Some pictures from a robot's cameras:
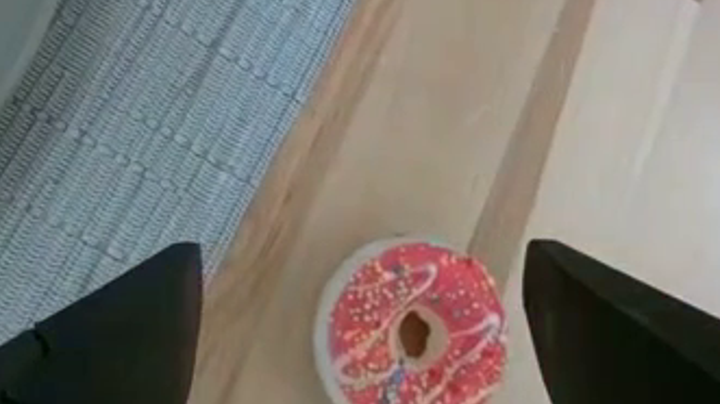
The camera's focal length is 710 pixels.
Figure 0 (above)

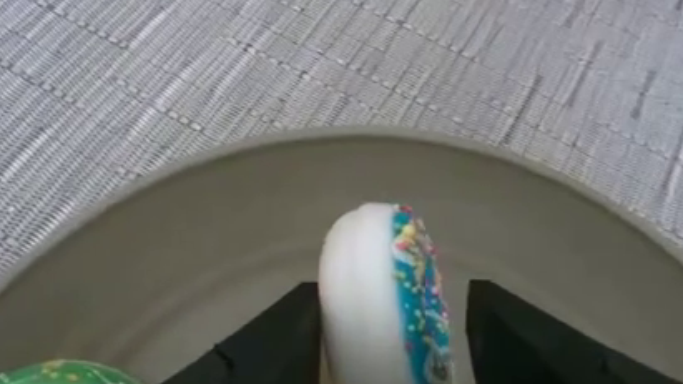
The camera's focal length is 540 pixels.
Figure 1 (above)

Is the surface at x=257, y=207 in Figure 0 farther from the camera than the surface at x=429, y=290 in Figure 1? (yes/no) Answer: yes
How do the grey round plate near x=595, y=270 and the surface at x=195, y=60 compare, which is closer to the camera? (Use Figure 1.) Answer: the grey round plate near x=595, y=270
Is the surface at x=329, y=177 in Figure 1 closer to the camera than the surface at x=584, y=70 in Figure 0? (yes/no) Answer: yes
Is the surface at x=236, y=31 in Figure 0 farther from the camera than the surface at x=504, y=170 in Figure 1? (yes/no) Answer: yes
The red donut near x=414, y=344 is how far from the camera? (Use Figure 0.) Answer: 17.2 cm
